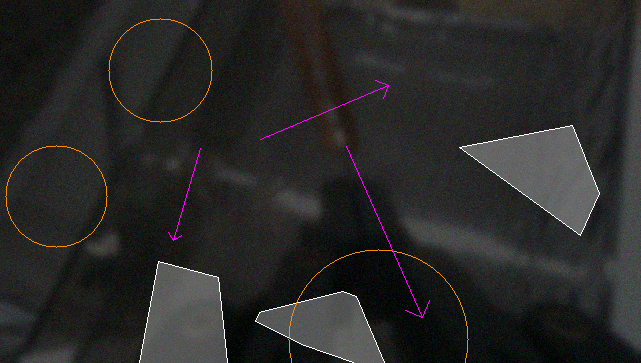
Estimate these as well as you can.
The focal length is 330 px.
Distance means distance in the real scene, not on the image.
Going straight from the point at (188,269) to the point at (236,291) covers 3.6 cm.
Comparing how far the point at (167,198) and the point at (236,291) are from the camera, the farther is the point at (236,291).
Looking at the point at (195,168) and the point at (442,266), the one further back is the point at (195,168).
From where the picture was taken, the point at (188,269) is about 15.8 cm away.
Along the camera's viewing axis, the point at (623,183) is 10.3 cm out.
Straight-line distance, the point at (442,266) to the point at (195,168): 11.5 cm.
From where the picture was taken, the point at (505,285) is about 16.4 cm away.
